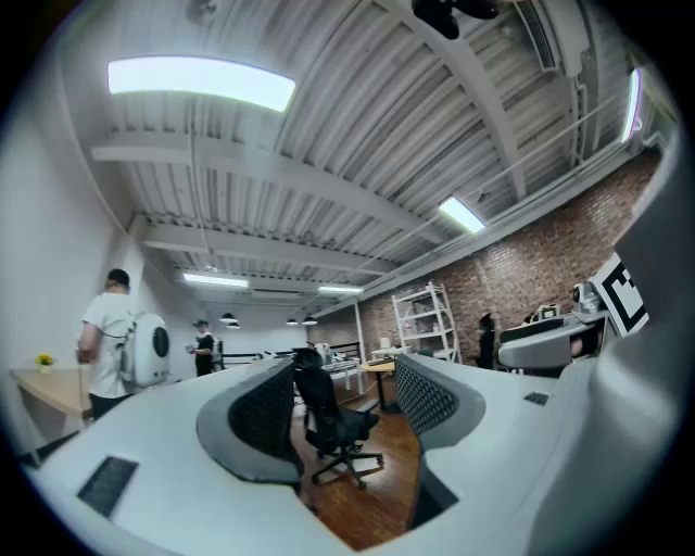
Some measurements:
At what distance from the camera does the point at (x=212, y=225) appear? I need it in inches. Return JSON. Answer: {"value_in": 87.6}
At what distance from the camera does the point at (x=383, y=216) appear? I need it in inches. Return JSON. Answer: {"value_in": 85.1}
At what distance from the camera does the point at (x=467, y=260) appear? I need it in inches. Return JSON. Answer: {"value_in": 119.0}
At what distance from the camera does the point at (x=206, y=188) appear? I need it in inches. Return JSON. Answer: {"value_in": 62.6}
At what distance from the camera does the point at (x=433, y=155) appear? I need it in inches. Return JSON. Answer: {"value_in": 64.6}
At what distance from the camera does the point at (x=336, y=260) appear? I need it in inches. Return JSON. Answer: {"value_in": 134.9}
